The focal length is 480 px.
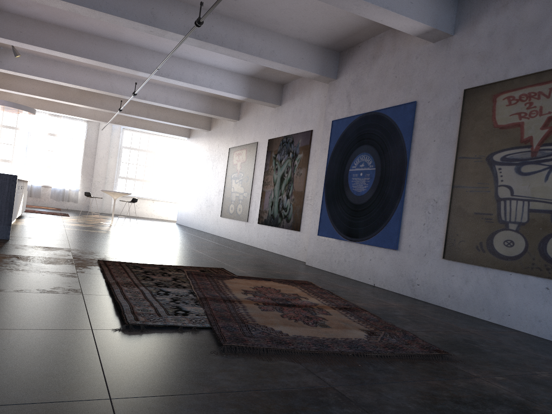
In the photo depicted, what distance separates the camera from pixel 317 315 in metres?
4.21

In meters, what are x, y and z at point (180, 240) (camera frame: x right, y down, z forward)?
(-2.64, 0.53, 10.91)

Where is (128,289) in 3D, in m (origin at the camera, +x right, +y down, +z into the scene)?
(-1.50, 0.65, 4.27)

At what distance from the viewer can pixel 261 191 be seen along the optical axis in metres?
11.9

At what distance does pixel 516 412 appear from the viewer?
2486 mm

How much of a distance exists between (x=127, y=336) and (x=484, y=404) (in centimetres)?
211

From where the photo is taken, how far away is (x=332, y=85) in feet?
29.1

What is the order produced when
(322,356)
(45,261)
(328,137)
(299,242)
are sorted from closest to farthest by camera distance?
1. (322,356)
2. (45,261)
3. (328,137)
4. (299,242)

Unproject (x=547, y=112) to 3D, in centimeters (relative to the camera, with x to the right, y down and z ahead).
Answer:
(256, -106, 486)

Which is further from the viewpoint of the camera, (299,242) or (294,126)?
(294,126)

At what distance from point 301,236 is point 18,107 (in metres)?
7.91

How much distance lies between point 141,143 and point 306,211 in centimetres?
1392

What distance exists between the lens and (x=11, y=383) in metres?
2.06

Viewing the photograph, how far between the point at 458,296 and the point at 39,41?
877 cm

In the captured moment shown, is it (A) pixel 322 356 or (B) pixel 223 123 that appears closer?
(A) pixel 322 356

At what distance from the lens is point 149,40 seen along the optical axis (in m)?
9.42

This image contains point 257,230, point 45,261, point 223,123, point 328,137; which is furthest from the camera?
point 223,123

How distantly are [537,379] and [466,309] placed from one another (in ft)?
7.82

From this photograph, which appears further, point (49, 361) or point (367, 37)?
point (367, 37)

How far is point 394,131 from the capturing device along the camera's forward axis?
7.05m

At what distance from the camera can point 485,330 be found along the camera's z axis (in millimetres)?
4653

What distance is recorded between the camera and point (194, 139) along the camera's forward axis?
18452mm

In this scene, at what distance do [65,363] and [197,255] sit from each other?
5785mm
